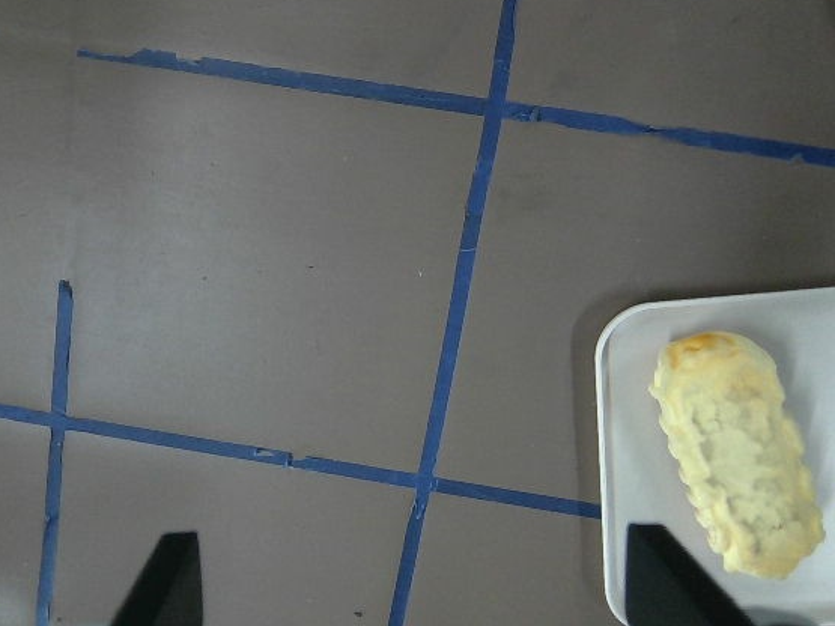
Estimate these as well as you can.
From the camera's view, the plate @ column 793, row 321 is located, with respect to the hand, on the right.
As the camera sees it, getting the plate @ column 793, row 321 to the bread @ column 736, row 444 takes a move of 47 mm left, 67 mm down and 25 mm back.
